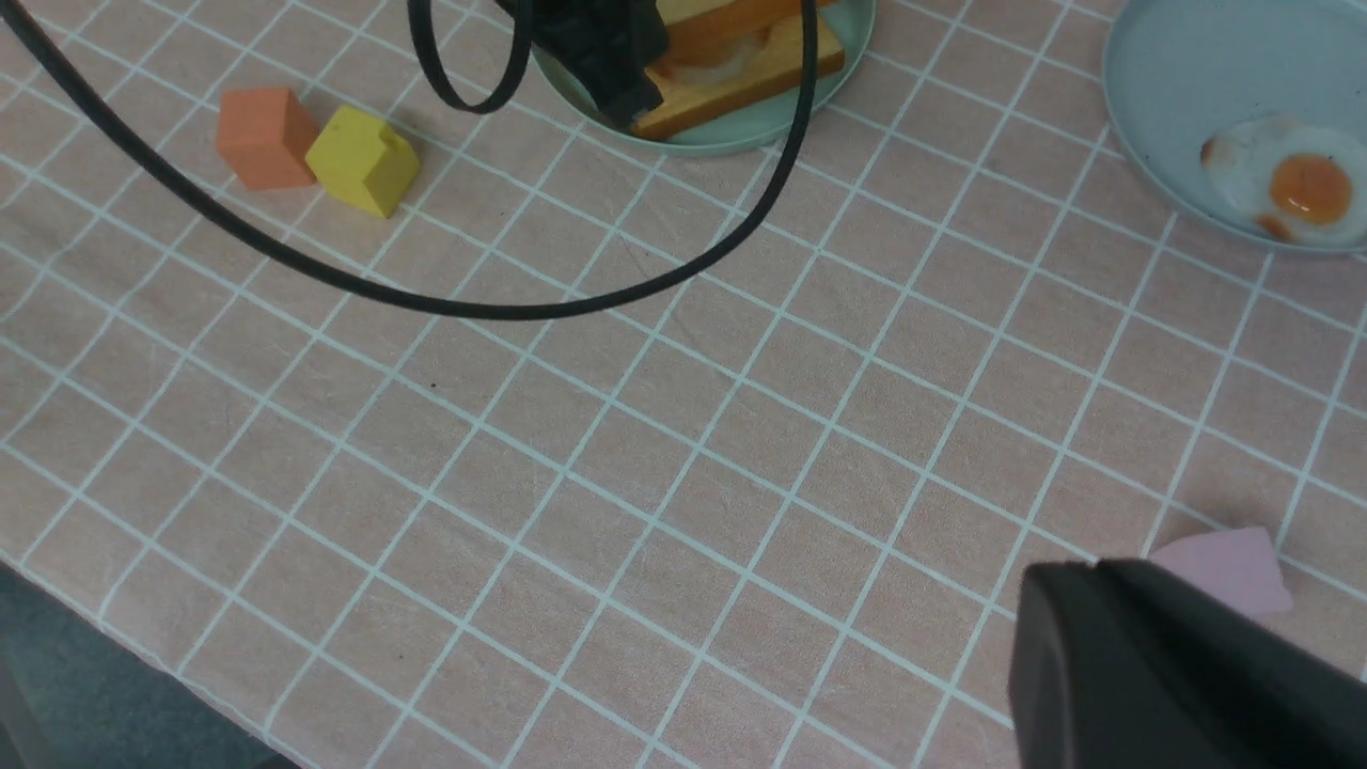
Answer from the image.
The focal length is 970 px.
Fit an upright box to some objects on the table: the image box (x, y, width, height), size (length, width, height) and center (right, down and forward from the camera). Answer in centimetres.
1. yellow block: [305, 106, 115, 112], [3.8, 3.8, 3.6], [-16.0, -10.9, 49.9] cm
2. orange block: [216, 87, 103, 103], [3.9, 3.7, 3.7], [-21.2, -12.5, 50.8] cm

